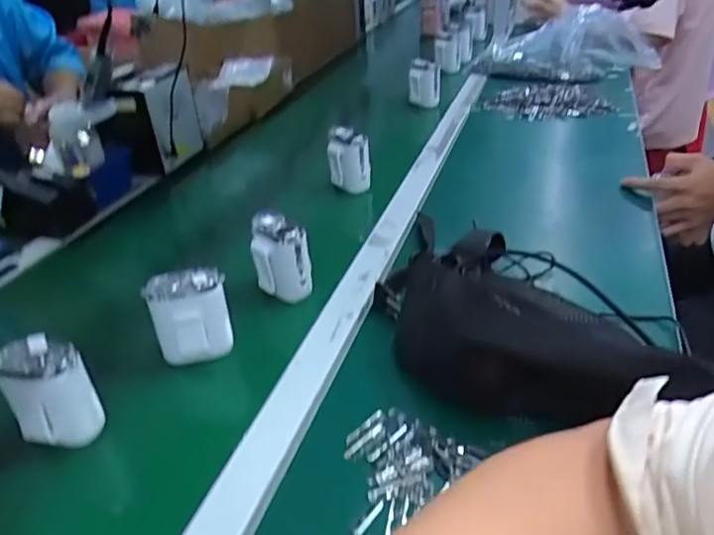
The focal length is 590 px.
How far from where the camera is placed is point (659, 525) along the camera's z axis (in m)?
0.280

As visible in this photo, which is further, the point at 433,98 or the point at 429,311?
the point at 433,98

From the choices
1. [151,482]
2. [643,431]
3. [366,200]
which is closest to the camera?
[643,431]

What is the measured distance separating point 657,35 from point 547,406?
48.81 inches

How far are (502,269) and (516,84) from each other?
2.354 feet

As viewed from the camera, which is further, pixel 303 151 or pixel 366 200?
pixel 303 151

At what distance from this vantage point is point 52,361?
45.7cm

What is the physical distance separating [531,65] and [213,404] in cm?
106.5

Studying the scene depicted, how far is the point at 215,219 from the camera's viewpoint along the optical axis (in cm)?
106.8

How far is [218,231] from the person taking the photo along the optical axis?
1061 millimetres

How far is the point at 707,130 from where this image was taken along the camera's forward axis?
181.9cm

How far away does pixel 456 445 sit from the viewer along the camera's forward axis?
1.489ft

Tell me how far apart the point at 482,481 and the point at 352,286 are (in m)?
0.371

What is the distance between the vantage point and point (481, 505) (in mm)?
295

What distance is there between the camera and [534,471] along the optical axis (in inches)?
12.39

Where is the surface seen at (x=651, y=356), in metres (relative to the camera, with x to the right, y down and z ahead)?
(0.213, 0.064, 0.425)

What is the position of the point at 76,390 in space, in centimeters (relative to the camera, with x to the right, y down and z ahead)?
(-22.5, 9.9, 47.1)

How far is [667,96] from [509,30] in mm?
490

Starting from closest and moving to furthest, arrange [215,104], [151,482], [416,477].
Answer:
[416,477] → [151,482] → [215,104]

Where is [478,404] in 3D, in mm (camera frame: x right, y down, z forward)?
(103, 117, 498)

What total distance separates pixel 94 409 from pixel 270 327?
0.751ft

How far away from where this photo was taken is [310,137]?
1480 millimetres

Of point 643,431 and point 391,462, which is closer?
point 643,431
